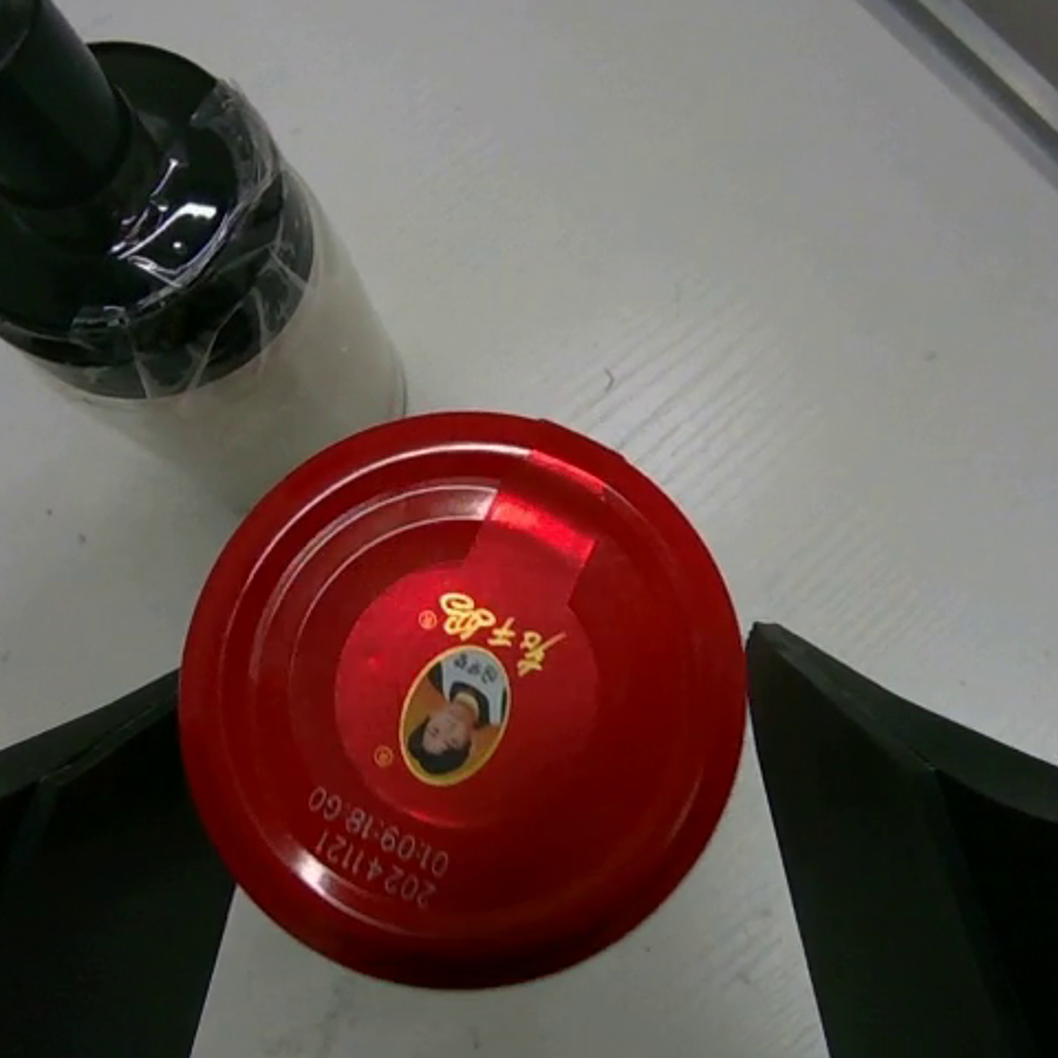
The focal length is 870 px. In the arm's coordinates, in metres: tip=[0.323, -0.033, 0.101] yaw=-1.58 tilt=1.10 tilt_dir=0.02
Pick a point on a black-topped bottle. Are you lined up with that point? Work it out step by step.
Black-topped bottle: at (115, 221)
Going straight down, the gripper lands at: (510, 649)
Error right in the image ≈ -0.057 m
Error up in the image ≈ 0.061 m
Image right, in the arm's axes = (cos(yaw), sin(yaw)) = (cos(-1.58), sin(-1.58)) = (-0.009, -1.000)
Image up, in the arm's axes = (-sin(yaw), cos(yaw)) = (1.000, -0.009)
Move = error right × image right + error up × image up = -0.057 × (-0.009, -1.000) + 0.061 × (1.000, -0.009) = (0.062, 0.056) m
New position = tip + move = (0.323, -0.033) + (0.062, 0.056) = (0.385, 0.023) m
Distance to move = √(0.062² + 0.056²) = 0.084 m
Lined up (within 0.02 m)? 0.084 ≥ 0.02, so no
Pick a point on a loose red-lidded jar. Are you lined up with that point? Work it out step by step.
Loose red-lidded jar: at (463, 684)
Going straight down, the gripper lands at: (510, 649)
Error right in the image ≈ 0.000 m
Error up in the image ≈ -0.009 m
Image right, in the arm's axes = (cos(yaw), sin(yaw)) = (cos(-1.58), sin(-1.58)) = (-0.009, -1.000)
Image up, in the arm's axes = (-sin(yaw), cos(yaw)) = (1.000, -0.009)
Move = error right × image right + error up × image up = 0.000 × (-0.009, -1.000) + (-0.009) × (1.000, -0.009) = (-0.009, 0.000) m
New position = tip + move = (0.323, -0.033) + (-0.009, 0.000) = (0.314, -0.033) m
Distance to move = √((-0.009)² + 0.000²) = 0.009 m
Lined up (within 0.02 m)? 0.009 < 0.02, so yes
